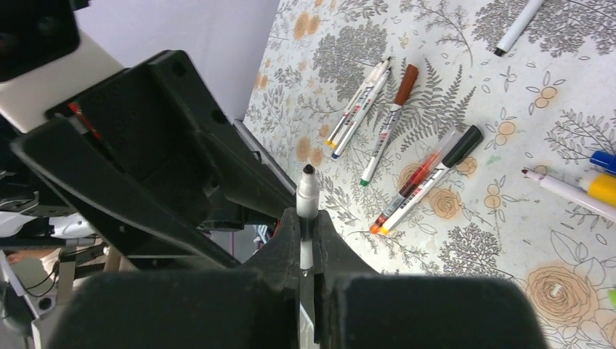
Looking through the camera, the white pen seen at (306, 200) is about 12.1 centimeters away.
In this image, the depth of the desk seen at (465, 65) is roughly 29.0 centimeters.
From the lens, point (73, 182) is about 13.4 centimeters away.
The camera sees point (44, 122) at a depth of 14.7 centimeters.
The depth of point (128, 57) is 58.6 centimeters.
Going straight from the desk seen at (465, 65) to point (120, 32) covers 57.9 centimeters.
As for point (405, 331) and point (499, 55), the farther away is point (499, 55).
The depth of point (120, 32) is 56.2 centimeters.
